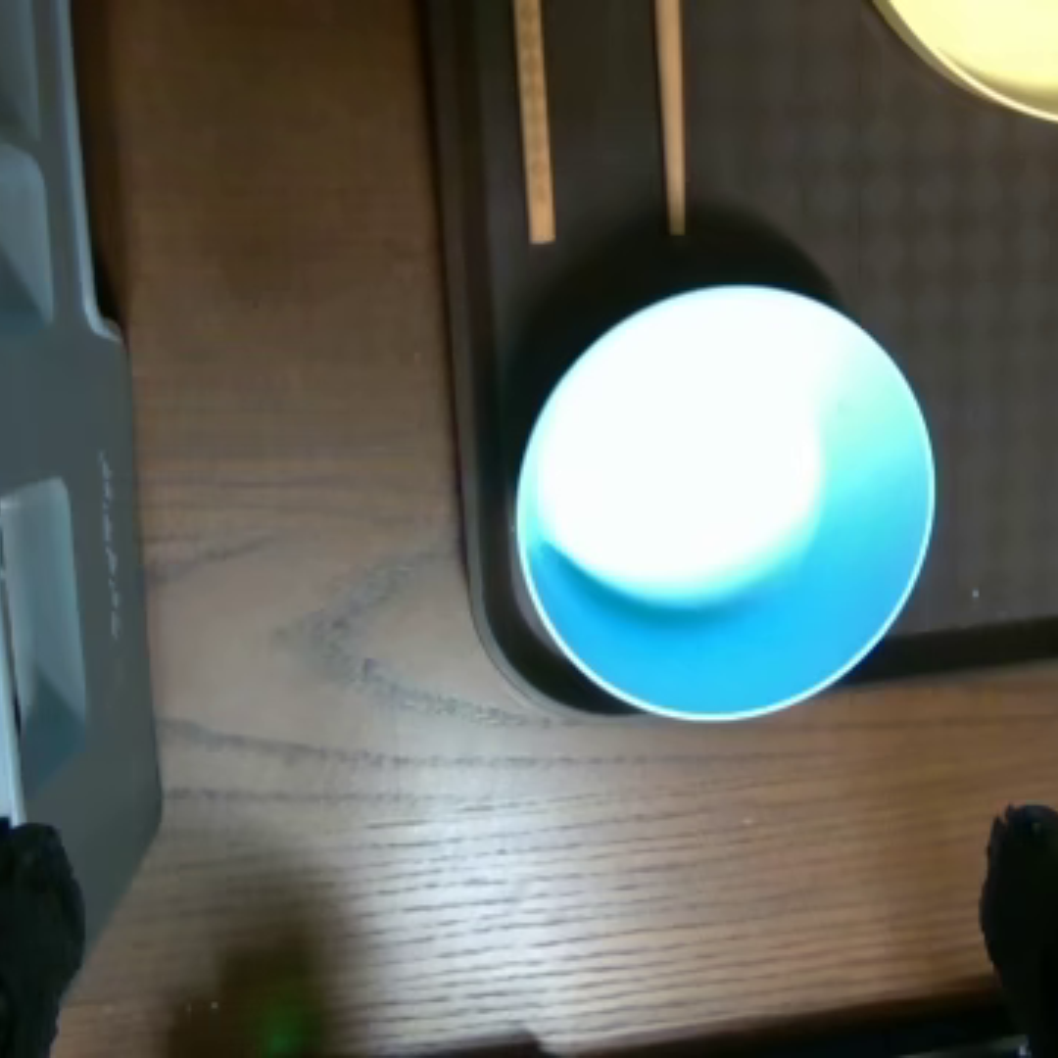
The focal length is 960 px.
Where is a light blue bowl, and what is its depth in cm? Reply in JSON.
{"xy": [721, 656], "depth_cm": 29.0}
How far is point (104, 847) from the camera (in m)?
0.245
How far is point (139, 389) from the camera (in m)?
0.277
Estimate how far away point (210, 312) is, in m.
0.276
